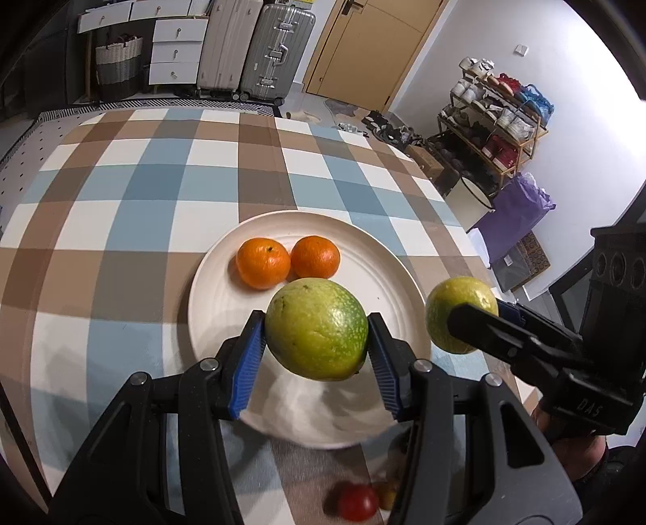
Q1. Going to the green speckled fruit seen at <315, 323> after the big green fruit seen at <456, 290>, would the gripper head right or left?
(A) left
(B) right
A1. A

Q2. Viewing this photo the right way up, on which side of the big green fruit seen at <456, 290> does the green speckled fruit seen at <315, 323> appear: left or right?
(A) right
(B) left
A2. B

